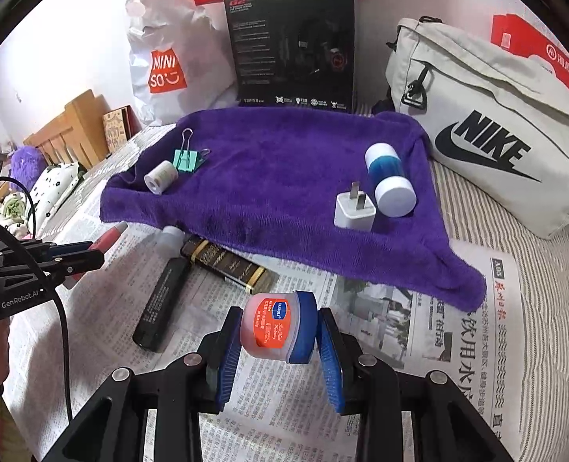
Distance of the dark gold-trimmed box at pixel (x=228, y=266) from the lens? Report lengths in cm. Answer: 17.6cm.
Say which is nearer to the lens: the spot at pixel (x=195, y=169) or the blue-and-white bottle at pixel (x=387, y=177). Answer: The blue-and-white bottle at pixel (x=387, y=177).
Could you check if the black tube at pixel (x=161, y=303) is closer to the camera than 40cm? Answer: Yes.
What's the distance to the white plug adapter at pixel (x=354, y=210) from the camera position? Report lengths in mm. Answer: 173mm.
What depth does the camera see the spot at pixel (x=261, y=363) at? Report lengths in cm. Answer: 13.6cm.
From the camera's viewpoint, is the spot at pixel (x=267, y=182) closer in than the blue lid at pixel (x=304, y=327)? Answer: No.
